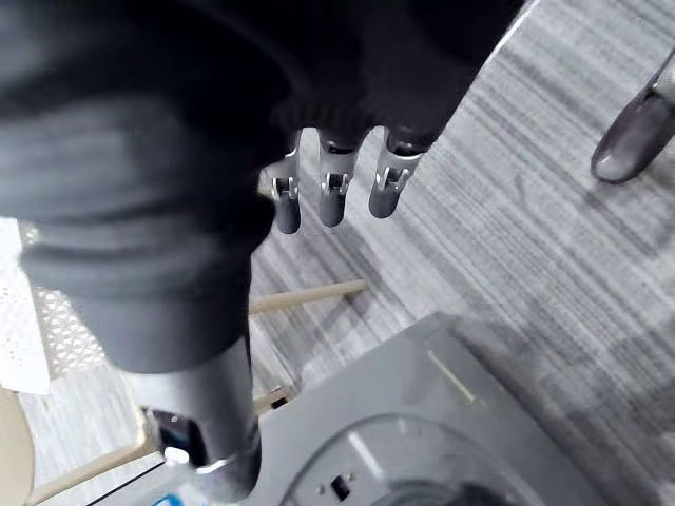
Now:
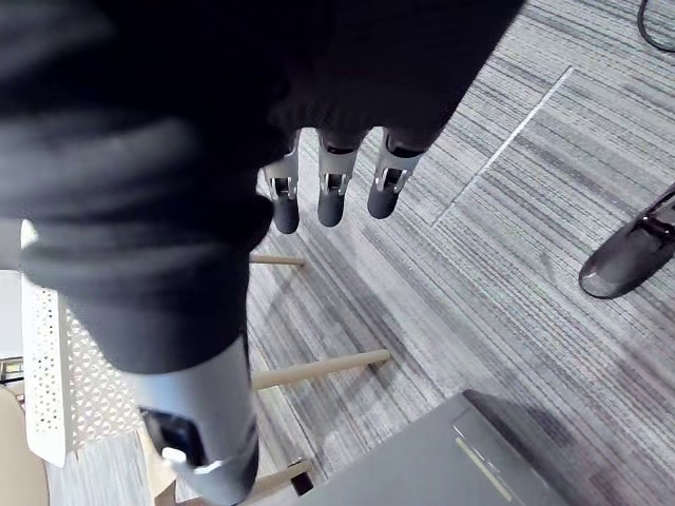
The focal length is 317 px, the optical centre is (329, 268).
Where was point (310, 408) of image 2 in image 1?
[288, 341]
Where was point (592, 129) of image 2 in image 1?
[577, 41]
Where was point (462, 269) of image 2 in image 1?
[439, 196]
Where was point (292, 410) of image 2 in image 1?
[270, 345]
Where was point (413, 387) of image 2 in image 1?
[387, 313]
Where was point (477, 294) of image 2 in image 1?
[452, 220]
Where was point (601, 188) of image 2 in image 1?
[579, 106]
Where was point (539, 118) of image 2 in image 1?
[525, 28]
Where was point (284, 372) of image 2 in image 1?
[258, 301]
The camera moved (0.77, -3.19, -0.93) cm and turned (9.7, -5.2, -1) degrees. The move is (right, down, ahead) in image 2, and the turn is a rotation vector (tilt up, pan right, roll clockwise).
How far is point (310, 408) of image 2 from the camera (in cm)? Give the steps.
In image 1: (288, 341)
Lens distortion: small
With the camera's turn undone = (288, 341) rotated by (-9.7, 5.2, 1) degrees = (314, 399)
Shift in y = 399 − 408 = -9 px, too small to triangulate
Depth by eye ≈ 85.5 cm
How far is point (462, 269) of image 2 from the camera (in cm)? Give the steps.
In image 1: (439, 196)
Lens distortion: small
With the camera's turn undone = (439, 196) rotated by (-9.7, 5.2, 1) degrees = (470, 251)
Shift in y = 251 − 269 = -18 px
Pixels from centre = 251 − 268 = -17 px
Depth = (focal length × move down − pixels from centre × move ahead) ÷ shift = (317 × (-3.19) − (-17) × (-0.93)) ÷ (-18) = (-1011.23 − 15.81) ÷ (-18) = -1027.04 ÷ (-18) = 57.1 cm
